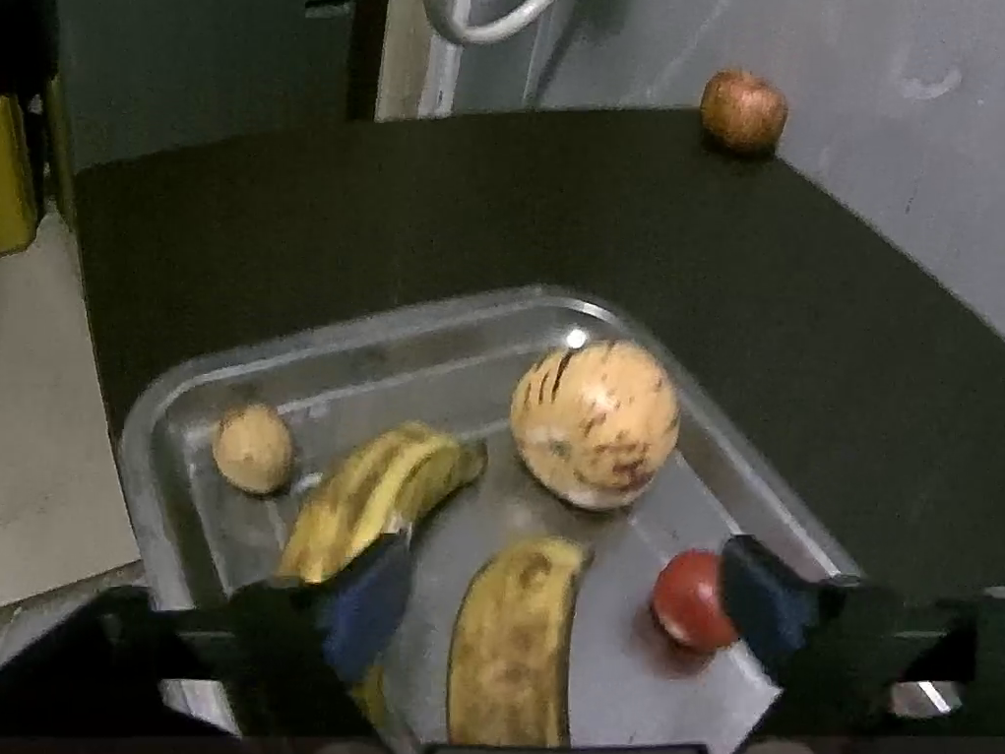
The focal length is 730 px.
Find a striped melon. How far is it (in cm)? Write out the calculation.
Position in the image: (594, 420)
Edges: (536, 481), (656, 360)
Apparent size = √((656 − 536)² + (481 − 360)²) = 170 px
Real size ≈ 5.6 cm
Distance from the camera = focal length × real size ÷ apparent size = 730 × 5.6 ÷ 170 = 24.0 cm
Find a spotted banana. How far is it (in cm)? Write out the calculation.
Position in the image: (512, 643)
Edges: (452, 633), (570, 648)
Apparent size = √((570 − 452)² + (648 − 633)²) = 119 px
Real size ≈ 3.0 cm
Distance from the camera = focal length × real size ÷ apparent size = 730 × 3.0 ÷ 119 = 18.4 cm
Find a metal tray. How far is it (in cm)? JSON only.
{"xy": [379, 331], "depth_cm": 26.6}
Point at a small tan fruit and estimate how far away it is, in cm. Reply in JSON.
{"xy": [251, 444], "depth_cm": 20.3}
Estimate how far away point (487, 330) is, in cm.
29.0
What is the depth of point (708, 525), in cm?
25.6
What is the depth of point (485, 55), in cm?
72.0
